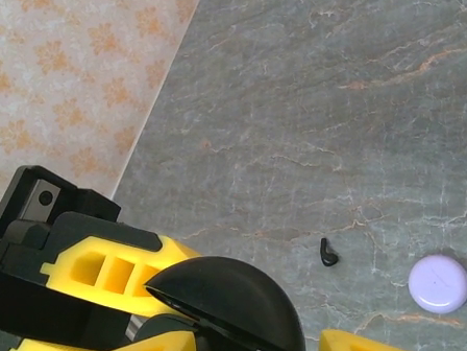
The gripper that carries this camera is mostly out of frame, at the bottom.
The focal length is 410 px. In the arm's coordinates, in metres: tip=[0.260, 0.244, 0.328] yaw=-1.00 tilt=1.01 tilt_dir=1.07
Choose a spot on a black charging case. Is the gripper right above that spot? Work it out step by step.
Black charging case: pixel (240, 314)
Going straight down, the gripper lands at: (261, 347)
Offset right in the picture ≈ -0.005 m
Offset up in the picture ≈ 0.008 m
Picture right, in the arm's axes = (cos(yaw), sin(yaw)) = (cos(-1.00), sin(-1.00)) = (0.540, -0.841)
Picture up, in the arm's axes = (-sin(yaw), cos(yaw)) = (0.841, 0.540)
Move = offset right · picture right + offset up · picture up = -0.005 · (0.540, -0.841) + 0.008 · (0.841, 0.540) = (0.004, 0.009) m
New position = tip + move = (0.260, 0.244) + (0.004, 0.009) = (0.264, 0.253) m
Distance to move = √(0.004² + 0.009²) = 0.010 m
Lined up (within 0.02 m)? 0.010 < 0.02, so yes
